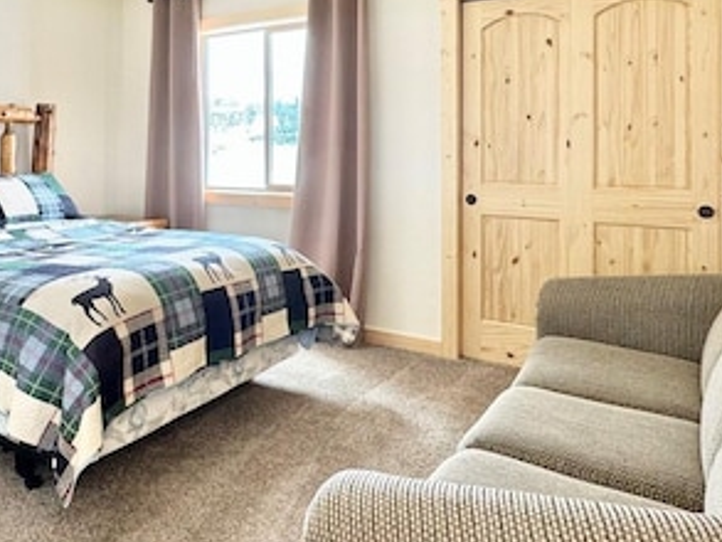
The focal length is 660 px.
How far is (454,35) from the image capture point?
357 cm

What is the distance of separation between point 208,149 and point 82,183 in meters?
1.00

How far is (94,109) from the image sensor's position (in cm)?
452

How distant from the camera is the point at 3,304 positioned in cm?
203

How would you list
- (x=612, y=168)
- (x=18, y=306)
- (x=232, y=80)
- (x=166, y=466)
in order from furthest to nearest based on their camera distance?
(x=232, y=80)
(x=612, y=168)
(x=166, y=466)
(x=18, y=306)

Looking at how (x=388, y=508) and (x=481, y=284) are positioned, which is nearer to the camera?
(x=388, y=508)

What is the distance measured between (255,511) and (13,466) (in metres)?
0.89

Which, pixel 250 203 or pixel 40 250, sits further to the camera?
pixel 250 203

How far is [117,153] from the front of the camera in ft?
15.6

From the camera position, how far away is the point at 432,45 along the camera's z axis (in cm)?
365

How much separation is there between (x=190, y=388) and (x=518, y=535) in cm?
178

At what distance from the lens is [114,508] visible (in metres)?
2.11

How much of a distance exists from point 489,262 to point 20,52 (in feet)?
10.5

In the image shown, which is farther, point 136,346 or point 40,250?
point 40,250

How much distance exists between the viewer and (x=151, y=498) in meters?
2.19

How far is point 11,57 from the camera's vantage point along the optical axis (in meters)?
3.77

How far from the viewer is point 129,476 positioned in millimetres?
2301

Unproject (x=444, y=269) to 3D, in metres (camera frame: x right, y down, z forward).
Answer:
(0.42, -0.04, 3.82)

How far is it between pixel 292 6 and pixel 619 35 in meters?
1.86

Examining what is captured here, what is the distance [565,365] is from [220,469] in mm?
1198

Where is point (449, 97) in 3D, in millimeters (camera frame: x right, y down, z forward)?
(458, -963, 3620)

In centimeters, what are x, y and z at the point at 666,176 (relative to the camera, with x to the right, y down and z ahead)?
(137, -48, 335)

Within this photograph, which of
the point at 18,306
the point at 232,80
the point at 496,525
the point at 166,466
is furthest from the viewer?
the point at 232,80
